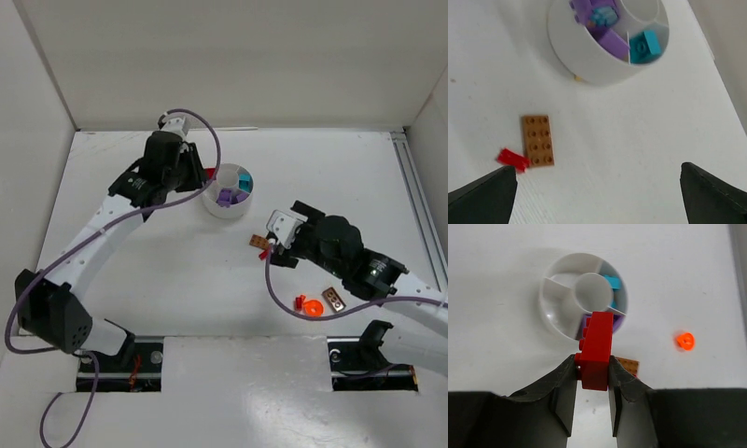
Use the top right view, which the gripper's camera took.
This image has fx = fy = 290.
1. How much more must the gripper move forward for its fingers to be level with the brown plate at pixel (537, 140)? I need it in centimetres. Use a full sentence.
The approach-axis offset between the TCP and the brown plate at pixel (537, 140) is 13.0 centimetres.
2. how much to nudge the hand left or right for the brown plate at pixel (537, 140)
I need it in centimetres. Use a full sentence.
The sideways correction needed to align the end effector with the brown plate at pixel (537, 140) is 7.9 centimetres left.
